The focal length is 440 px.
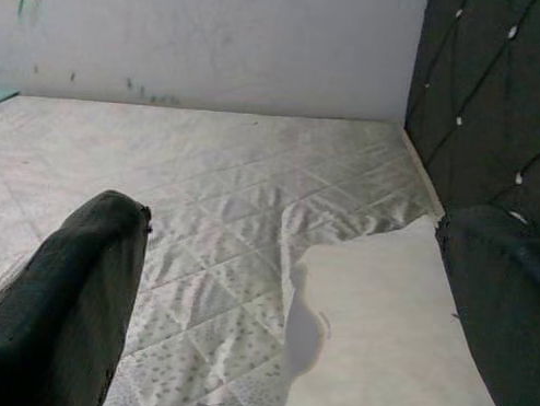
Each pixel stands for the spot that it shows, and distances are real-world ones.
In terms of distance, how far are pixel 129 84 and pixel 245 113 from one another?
1.226ft

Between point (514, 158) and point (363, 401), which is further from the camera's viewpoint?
point (514, 158)

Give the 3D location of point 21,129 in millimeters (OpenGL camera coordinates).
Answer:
(-651, 192, -1146)

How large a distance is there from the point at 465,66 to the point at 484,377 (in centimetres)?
86.3

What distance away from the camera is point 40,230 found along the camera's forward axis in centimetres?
77.7

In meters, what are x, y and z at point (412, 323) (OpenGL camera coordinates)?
(0.130, -0.110, -0.412)

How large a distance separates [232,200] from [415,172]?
42.6cm

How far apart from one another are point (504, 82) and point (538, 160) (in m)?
0.164

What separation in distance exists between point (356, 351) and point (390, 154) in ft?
2.472

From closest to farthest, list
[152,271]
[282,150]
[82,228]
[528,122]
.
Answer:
1. [82,228]
2. [528,122]
3. [152,271]
4. [282,150]

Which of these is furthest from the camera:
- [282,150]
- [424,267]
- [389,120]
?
[389,120]

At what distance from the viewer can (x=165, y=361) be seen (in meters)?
0.560

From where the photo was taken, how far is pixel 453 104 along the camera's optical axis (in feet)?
2.909

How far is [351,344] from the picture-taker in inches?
16.45

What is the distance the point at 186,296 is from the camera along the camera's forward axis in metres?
0.659

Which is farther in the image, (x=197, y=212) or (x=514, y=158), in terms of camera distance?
(x=197, y=212)

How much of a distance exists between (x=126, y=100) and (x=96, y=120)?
185mm

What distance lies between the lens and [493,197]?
2.264ft

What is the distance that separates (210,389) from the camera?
1.750ft

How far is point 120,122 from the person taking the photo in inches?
47.82

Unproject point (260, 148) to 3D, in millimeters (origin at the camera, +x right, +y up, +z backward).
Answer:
(-23, 135, -1101)

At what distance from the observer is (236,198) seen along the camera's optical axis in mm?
901
